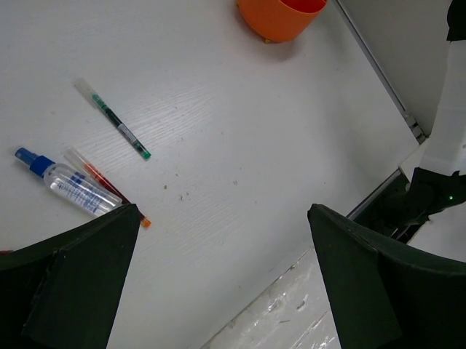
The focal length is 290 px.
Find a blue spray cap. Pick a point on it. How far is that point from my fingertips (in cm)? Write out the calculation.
Where the fingertips would meet: pixel (223, 209), depth ≈ 14.9 cm
Blue spray cap: pixel (38, 163), depth ≈ 32.5 cm
Forward = object depth - fingertip depth = 32.5 - 14.9 = 17.6 cm
Right of the fingertips ≈ -22.1 cm
Down from the fingertips ≈ -3.3 cm
Straight-line distance = √(forward² + right² + down²) = √(17.6² + (-22.1)² + (-3.3)²) = 28.4 cm
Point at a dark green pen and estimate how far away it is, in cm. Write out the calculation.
Position in the image: (81, 85)
Edge pixels: (76, 80), (150, 156)
Apparent span = √((150 - 76)² + (156 - 80)²) = 106 px
Physical span ≈ 14.4 cm
Distance from the camera = focal length × physical span / apparent span = 290 × 14.4 / 106 = 39.4 cm
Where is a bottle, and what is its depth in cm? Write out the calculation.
Position in the image: (70, 185)
Edge pixels: (59, 195), (73, 169)
Apparent span = √((73 - 59)² + (195 - 169)²) = 30 px
Physical span ≈ 3.4 cm
Distance from the camera = focal length × physical span / apparent span = 290 × 3.4 / 30 = 32.9 cm
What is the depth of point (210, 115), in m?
0.459
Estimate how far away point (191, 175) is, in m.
0.422
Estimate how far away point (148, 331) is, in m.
0.351
